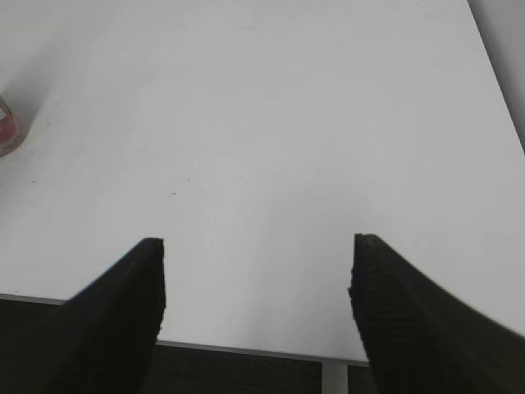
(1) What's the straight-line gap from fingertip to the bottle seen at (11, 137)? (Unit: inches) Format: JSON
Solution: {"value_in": 14.9}
